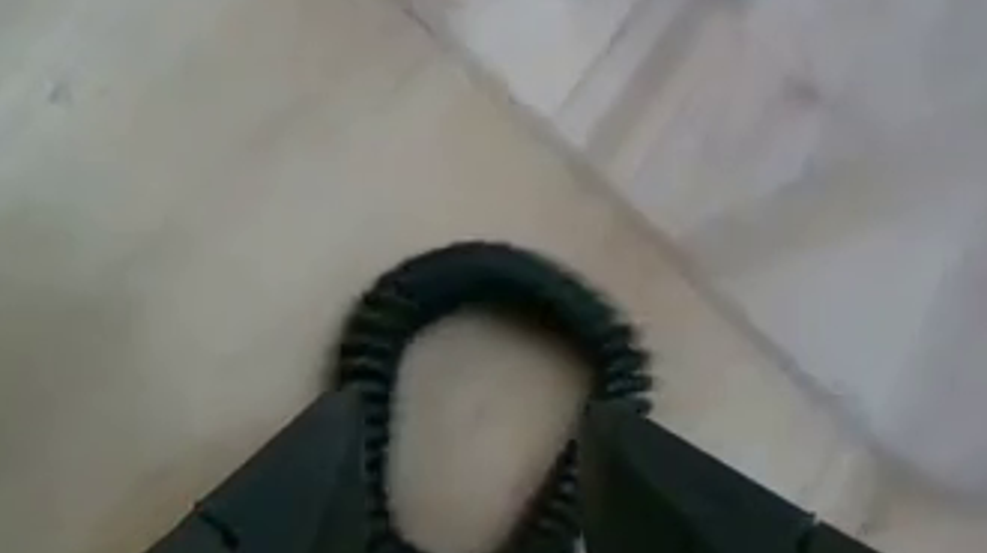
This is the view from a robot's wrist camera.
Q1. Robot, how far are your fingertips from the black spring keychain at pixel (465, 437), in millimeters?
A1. Close to 30 millimeters.

